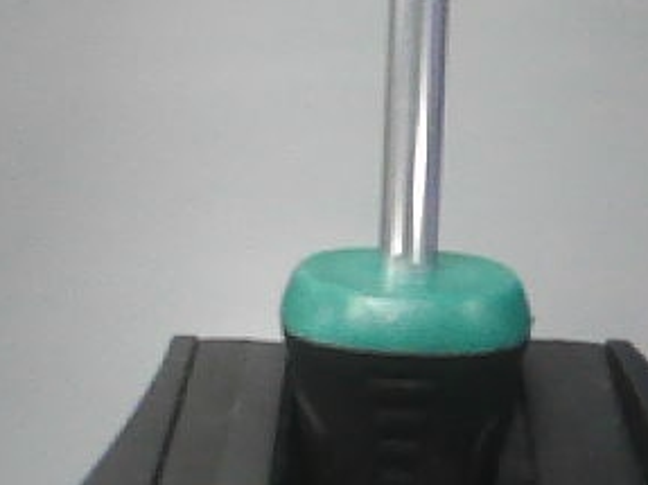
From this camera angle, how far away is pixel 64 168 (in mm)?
1693

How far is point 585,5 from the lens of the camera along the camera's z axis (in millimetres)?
1840

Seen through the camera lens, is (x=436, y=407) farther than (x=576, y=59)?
No

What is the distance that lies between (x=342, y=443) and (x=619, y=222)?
146.9 cm

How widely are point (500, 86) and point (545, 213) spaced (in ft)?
0.891

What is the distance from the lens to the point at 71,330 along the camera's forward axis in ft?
4.892

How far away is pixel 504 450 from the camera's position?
0.360 ft

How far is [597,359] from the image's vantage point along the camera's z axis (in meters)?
0.116

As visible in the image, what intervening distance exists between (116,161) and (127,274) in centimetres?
22.3

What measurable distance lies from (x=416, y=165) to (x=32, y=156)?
5.459 ft

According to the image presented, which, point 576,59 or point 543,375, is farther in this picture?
point 576,59

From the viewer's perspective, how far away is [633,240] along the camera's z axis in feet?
4.913

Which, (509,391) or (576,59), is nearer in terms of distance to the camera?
(509,391)

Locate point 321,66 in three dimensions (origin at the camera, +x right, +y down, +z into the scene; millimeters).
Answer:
(-5, -284, 1793)

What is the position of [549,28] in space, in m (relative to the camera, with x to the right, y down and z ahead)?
(0.372, -0.354, 1.808)

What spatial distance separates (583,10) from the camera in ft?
6.010

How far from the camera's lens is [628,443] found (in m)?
0.104

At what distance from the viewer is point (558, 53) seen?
1.763m

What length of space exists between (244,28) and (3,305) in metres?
0.629

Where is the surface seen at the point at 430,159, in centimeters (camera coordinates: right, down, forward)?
(1.1, -0.9, 11.6)

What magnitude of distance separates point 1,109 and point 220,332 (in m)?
0.592
